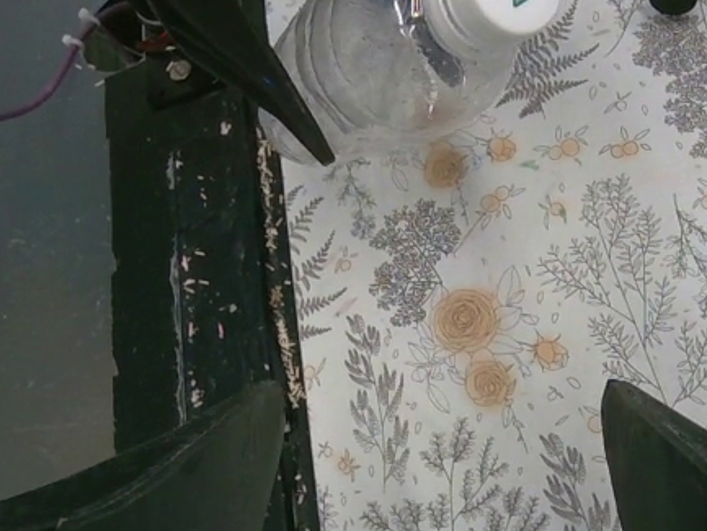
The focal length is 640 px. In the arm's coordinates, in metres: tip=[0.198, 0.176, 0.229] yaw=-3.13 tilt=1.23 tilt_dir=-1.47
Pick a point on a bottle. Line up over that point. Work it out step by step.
Bottle: pixel (399, 53)
Spot straight below the gripper: (544, 481)
Offset right in the image: about -0.015 m
Offset up in the image: about 0.106 m
Image right, in the arm's axes = (cos(yaw), sin(yaw)) = (cos(-3.13), sin(-3.13)) = (-1.000, -0.012)
Image up, in the arm's axes = (-sin(yaw), cos(yaw)) = (0.012, -1.000)
Move = offset right * image right + offset up * image up = -0.015 * (-1.000, -0.012) + 0.106 * (0.012, -1.000) = (0.016, -0.106) m
Goal = tip + move = (0.198, 0.176) + (0.016, -0.106) = (0.214, 0.070) m
Distance to move = sqrt(0.016^2 + (-0.106)^2) = 0.107 m
Lined up before moving (within 0.02 m)? 0.107 >= 0.02, so no
